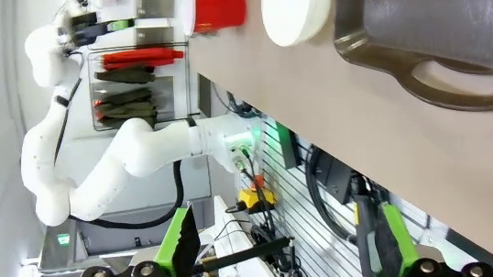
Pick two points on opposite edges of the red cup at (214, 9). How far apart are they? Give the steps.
Actual span ≈ 12.5 cm
Edges: (180, 9), (246, 9)
Span in the image = 246 - 180 = 66 px
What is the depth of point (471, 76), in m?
0.225
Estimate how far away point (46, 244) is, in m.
3.047
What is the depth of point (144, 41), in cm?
368.7
